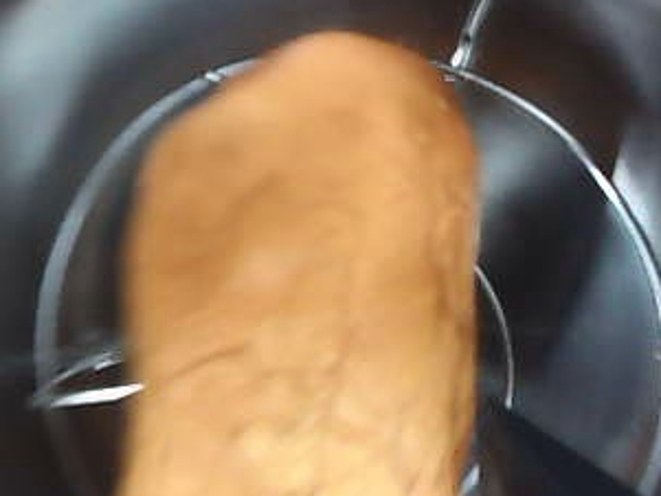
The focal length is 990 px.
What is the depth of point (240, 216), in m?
0.141
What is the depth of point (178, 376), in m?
0.136
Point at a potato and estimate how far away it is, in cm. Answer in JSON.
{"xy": [297, 350], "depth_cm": 13.3}
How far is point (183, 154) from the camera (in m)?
0.145
